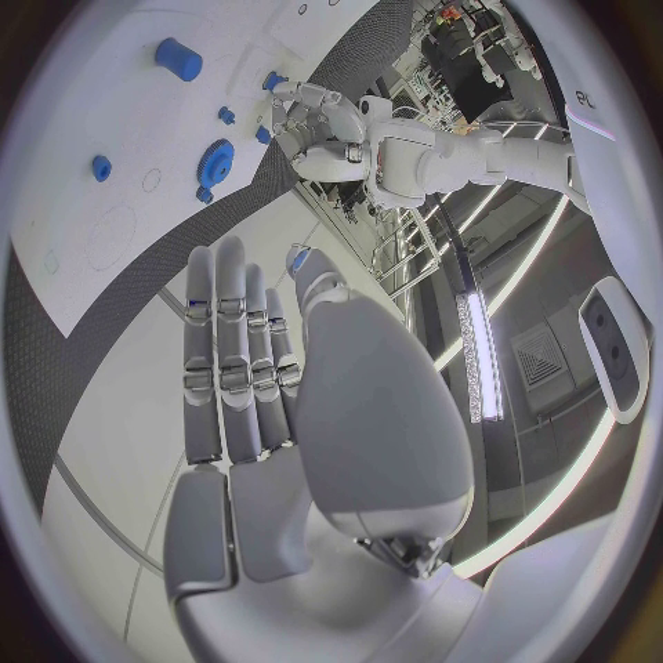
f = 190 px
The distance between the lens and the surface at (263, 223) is 114.1 centimetres.
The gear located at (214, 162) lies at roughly 18.3 centimetres from the camera.
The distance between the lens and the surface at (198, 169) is 17.6 centimetres.
